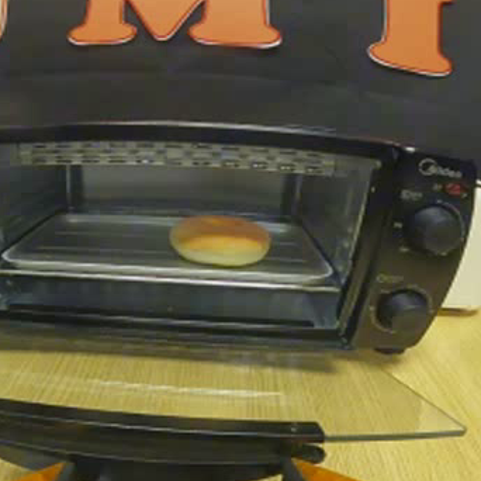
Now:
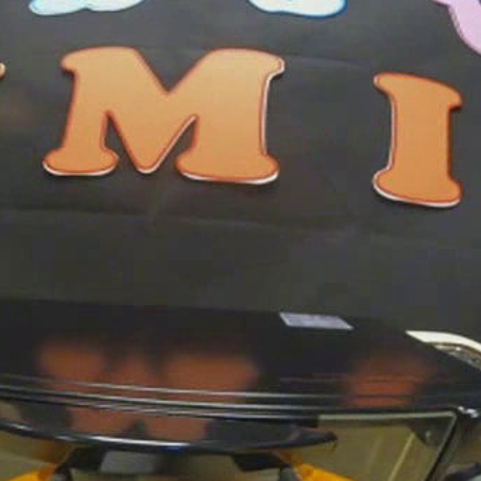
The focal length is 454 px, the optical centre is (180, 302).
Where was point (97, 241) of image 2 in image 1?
[121, 100]
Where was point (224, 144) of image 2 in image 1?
[232, 18]
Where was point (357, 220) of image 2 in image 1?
[356, 80]
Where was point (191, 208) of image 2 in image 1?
[204, 66]
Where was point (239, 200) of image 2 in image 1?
[247, 60]
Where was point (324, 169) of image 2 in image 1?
[323, 40]
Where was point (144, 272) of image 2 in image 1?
[164, 124]
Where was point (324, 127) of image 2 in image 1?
[321, 5]
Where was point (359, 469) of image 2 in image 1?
[327, 200]
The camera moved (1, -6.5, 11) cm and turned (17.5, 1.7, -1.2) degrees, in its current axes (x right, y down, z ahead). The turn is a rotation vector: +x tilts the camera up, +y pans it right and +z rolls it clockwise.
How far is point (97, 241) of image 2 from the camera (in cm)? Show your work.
In image 1: (121, 100)
Lens distortion: too large to triangulate
Depth by eye ≈ 70.8 cm
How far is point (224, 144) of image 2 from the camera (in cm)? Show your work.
In image 1: (232, 18)
Lens distortion: too large to triangulate
Depth by eye ≈ 66.0 cm
